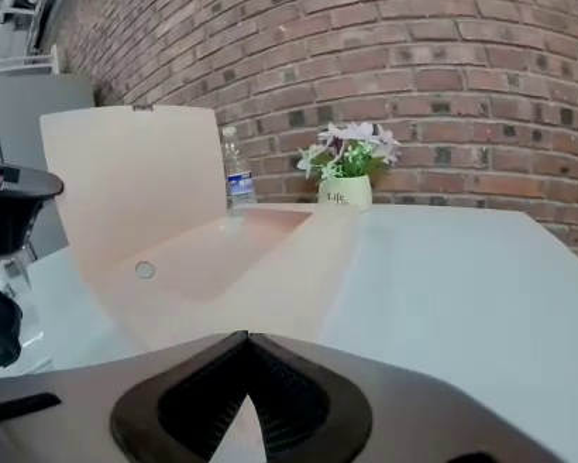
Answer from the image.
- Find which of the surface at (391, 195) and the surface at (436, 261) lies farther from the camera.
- The surface at (391, 195).
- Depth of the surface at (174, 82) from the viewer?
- 0.598 metres.
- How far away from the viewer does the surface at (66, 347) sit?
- 0.155 metres.
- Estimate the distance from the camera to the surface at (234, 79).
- 0.538 metres.
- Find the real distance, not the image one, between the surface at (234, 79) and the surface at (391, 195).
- 0.547 metres.
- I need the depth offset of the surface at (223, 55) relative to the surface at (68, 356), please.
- 0.366 metres.
